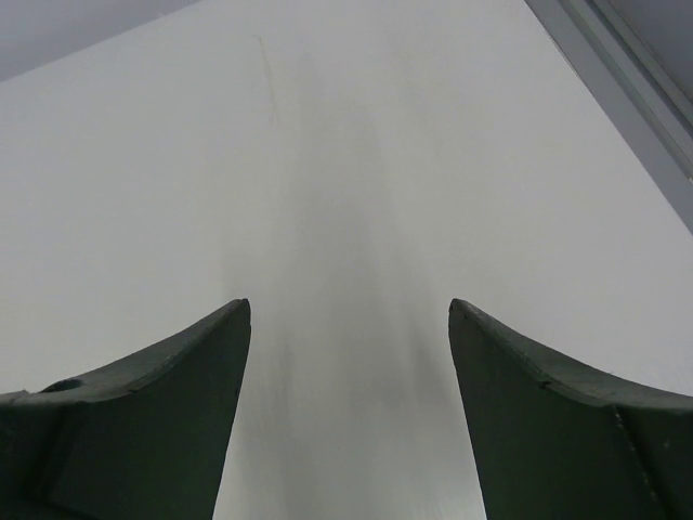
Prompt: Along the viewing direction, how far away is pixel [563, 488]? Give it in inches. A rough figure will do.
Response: Pixel [563, 488] sits about 3 in away.

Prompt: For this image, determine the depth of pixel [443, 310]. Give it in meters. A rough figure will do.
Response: Its depth is about 0.26 m.

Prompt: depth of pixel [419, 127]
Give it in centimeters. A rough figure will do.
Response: 31 cm, roughly.

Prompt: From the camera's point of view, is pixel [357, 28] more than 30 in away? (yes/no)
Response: no

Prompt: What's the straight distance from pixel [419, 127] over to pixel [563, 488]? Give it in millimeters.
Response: Roughly 280 mm.

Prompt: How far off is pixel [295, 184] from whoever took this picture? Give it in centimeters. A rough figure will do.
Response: It's roughly 32 cm from the lens.

